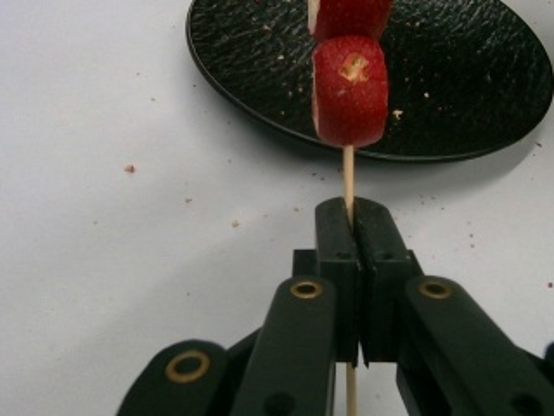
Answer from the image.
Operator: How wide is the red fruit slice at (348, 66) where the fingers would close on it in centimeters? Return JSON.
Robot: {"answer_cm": 1.8}
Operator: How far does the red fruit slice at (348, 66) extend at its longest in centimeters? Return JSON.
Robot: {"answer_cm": 2.6}
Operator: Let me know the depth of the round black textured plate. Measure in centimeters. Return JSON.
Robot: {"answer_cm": 21.6}
